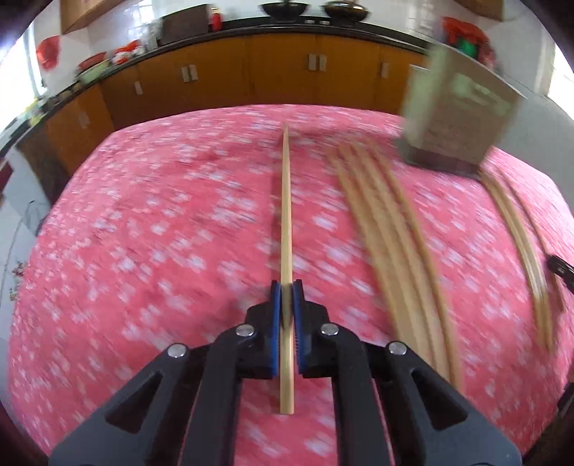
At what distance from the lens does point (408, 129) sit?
0.642 ft

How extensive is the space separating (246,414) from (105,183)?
0.878 feet

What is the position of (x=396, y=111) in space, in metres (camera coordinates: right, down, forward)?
(0.725, -0.804, 1.153)

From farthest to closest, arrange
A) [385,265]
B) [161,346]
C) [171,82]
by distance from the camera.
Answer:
[171,82] > [385,265] > [161,346]

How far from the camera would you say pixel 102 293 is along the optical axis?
11.7 centimetres

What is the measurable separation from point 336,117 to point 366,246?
0.203 meters

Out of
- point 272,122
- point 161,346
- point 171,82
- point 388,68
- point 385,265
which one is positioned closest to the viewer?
point 161,346

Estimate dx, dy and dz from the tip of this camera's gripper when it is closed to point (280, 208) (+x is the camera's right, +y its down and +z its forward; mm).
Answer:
(-3, -54, 32)

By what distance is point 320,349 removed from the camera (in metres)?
0.067

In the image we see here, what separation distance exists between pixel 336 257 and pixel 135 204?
17.7cm

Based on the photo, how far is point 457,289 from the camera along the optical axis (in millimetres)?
120

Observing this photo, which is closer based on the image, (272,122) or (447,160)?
(447,160)

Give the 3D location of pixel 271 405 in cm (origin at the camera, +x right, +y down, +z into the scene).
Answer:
(-0.7, 8.7, 8.7)

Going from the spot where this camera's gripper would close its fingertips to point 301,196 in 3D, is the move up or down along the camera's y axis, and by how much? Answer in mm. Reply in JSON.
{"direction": "up", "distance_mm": 64}

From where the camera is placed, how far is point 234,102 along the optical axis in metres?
1.158

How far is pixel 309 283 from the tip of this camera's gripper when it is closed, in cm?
1.6

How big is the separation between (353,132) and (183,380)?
0.272 meters

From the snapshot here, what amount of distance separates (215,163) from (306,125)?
12.2cm

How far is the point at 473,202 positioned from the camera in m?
0.173

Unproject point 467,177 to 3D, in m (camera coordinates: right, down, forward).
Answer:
(0.227, -0.071, 0.199)

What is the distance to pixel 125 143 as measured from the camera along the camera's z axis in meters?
0.244

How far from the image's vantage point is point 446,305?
11.3 centimetres

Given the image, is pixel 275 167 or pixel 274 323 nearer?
pixel 274 323

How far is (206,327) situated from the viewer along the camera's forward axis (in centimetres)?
11.1

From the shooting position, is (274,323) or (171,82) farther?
(171,82)

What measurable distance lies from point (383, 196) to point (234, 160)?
14.0 cm

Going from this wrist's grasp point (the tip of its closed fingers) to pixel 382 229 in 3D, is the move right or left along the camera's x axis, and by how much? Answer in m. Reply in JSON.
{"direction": "right", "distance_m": 0.071}
